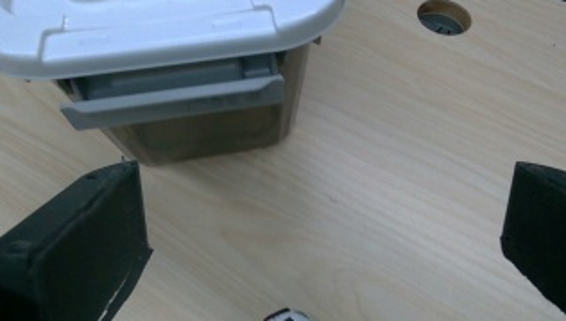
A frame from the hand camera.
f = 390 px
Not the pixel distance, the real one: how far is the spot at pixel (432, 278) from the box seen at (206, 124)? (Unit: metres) approximately 0.162 m
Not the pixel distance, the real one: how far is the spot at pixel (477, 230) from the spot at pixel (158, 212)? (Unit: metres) approximately 0.209 m
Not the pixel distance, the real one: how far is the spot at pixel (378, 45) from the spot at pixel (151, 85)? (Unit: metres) approximately 0.230 m
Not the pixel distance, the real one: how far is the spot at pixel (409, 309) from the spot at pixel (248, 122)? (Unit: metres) approximately 0.145 m
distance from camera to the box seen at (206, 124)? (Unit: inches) approximately 8.8 in
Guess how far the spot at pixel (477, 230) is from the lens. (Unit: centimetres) approximately 25.2 cm
